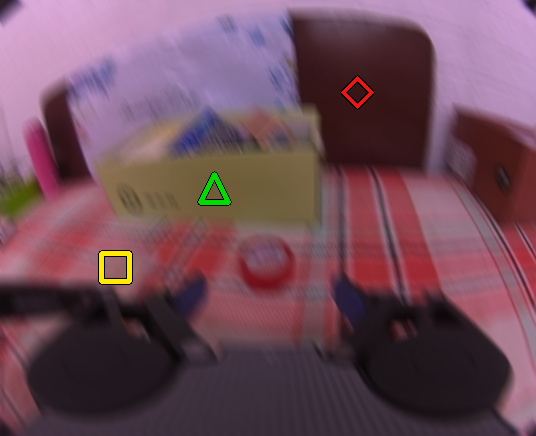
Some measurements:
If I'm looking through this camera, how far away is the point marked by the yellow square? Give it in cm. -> 22.8 cm
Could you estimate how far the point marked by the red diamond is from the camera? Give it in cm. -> 31.1 cm
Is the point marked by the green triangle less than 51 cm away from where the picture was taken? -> Yes
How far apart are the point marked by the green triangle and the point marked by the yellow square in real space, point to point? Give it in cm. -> 13.9 cm
